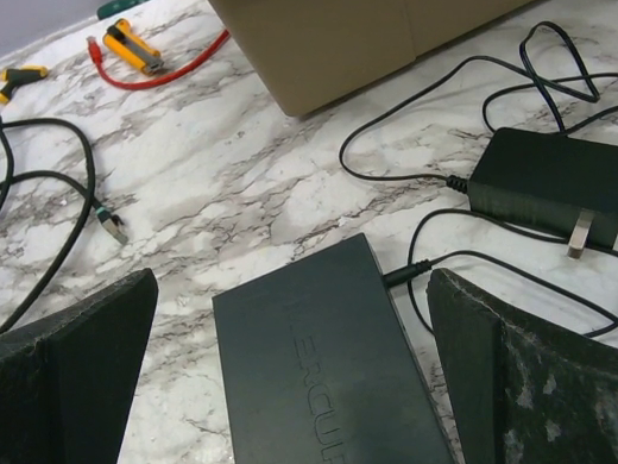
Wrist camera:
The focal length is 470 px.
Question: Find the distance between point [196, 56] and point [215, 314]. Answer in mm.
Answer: 306 millimeters

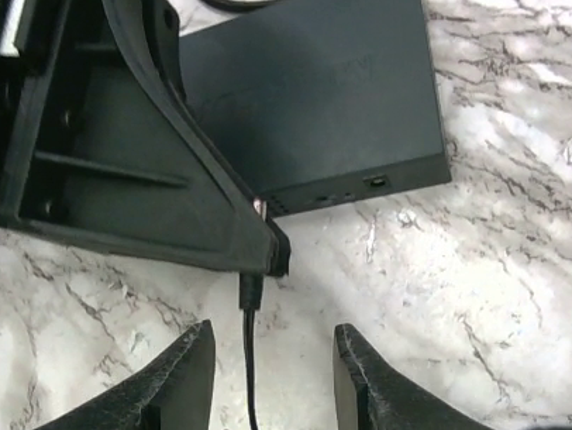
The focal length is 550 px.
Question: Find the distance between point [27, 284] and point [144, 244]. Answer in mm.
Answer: 170 millimeters

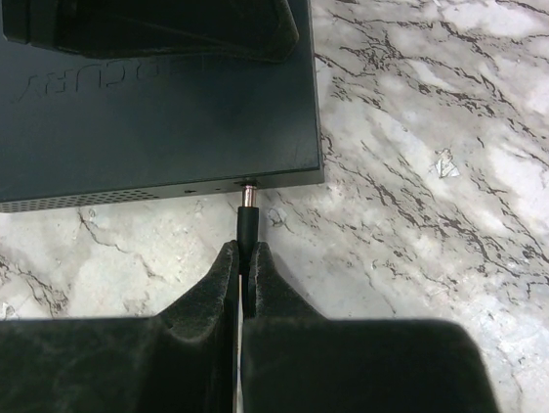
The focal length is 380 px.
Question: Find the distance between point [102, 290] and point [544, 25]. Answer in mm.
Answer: 213 millimeters

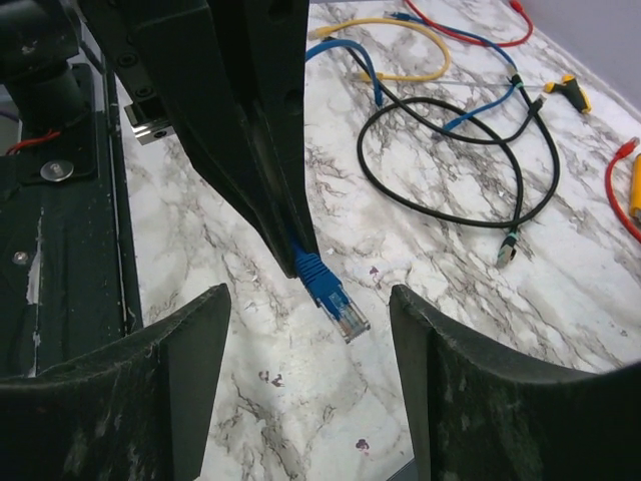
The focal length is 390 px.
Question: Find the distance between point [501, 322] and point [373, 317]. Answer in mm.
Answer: 121 millimeters

